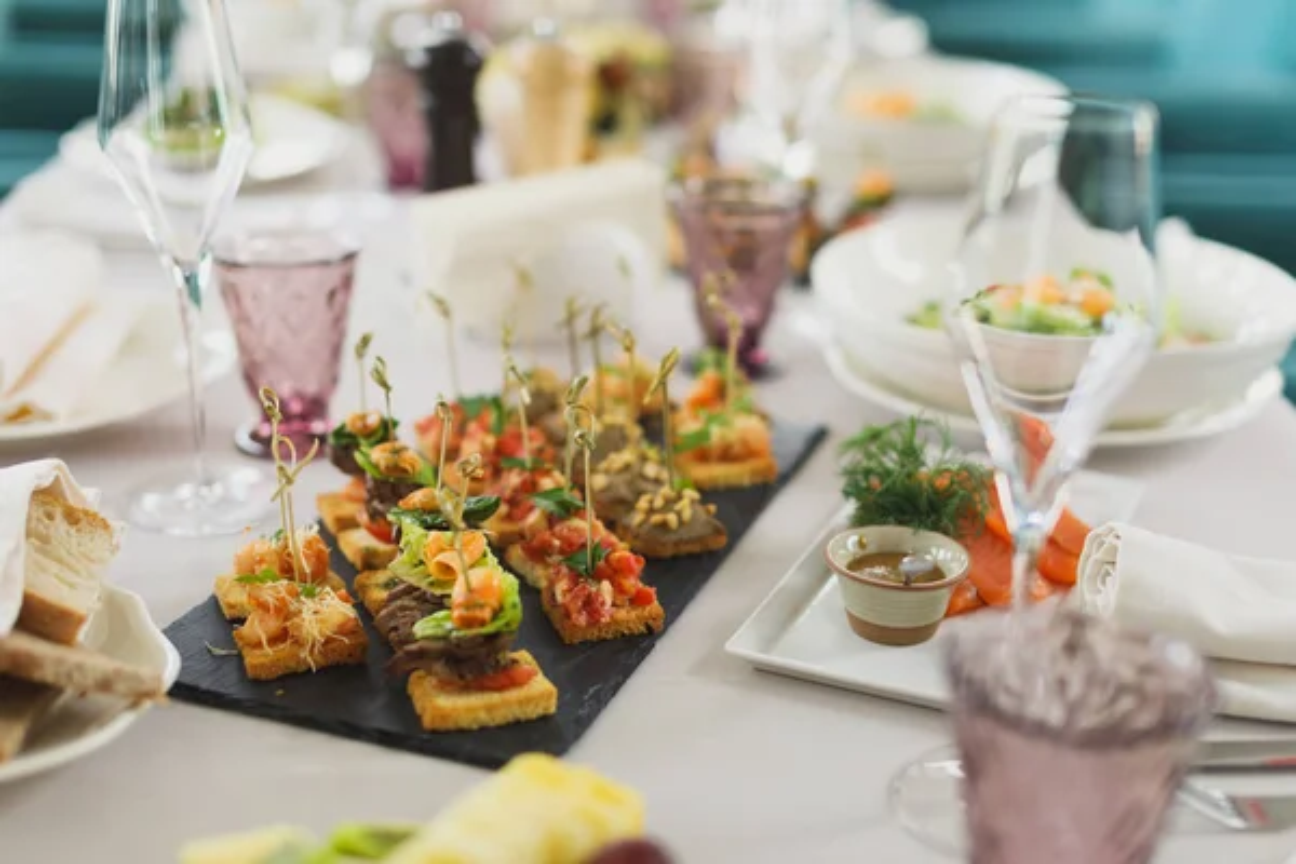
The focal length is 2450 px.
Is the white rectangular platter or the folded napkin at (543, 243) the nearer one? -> the white rectangular platter
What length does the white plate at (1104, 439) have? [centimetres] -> about 21.2 cm
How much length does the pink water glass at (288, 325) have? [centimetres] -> about 10.6 cm
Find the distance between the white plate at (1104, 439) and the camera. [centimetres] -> about 113.4 cm
